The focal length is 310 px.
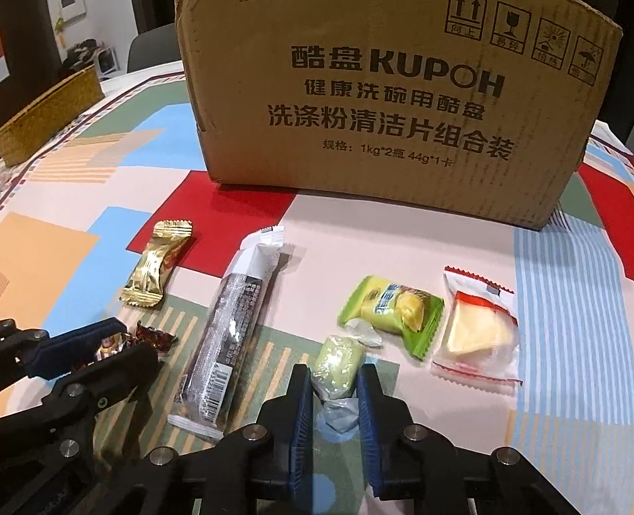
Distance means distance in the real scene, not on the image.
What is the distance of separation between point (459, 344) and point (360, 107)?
0.12 metres

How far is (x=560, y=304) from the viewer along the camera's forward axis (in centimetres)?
13.9

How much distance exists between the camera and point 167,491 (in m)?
0.05

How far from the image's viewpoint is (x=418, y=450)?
0.216 feet

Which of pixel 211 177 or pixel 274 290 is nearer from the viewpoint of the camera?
pixel 274 290

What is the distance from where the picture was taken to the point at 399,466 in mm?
64

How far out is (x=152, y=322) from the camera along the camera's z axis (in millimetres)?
146

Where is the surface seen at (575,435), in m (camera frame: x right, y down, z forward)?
(0.123, 0.081, 0.091)

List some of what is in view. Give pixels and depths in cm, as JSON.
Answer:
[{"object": "yellow wafer", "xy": [477, 330], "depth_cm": 12.4}, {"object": "pale green candy", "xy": [336, 370], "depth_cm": 11.5}, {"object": "cardboard box", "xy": [378, 94], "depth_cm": 13.8}, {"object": "green packet", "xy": [392, 312], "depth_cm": 12.8}]

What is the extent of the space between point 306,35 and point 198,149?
0.17 metres

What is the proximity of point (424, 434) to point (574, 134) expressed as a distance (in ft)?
0.54

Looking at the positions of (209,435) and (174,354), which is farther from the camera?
(174,354)

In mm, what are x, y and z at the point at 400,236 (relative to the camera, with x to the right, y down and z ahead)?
(48, -13, 175)

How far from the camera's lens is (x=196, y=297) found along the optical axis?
0.15 m

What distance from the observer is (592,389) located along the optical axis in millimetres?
103

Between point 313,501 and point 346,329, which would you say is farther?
point 346,329

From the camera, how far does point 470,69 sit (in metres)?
0.11

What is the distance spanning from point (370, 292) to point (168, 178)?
19.2 cm
